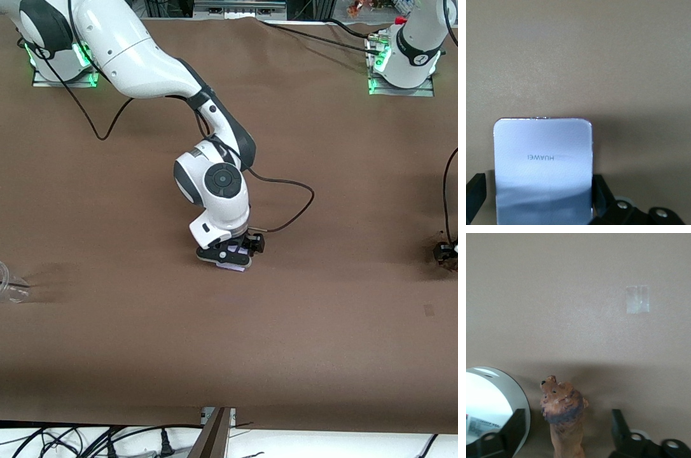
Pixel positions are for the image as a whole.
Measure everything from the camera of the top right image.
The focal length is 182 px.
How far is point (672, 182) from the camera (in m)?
0.14
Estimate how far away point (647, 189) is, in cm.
14.4
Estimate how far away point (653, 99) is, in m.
0.14
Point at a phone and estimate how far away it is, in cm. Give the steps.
Position in the image: (543, 171)
Opposite edges: (494, 171), (592, 171)
Size in pixels = 592 - 494 = 98 px
True size: about 7.3 cm
Distance = focal length * true size / size in pixels = 182 * 7.3 / 98 = 13.6 cm
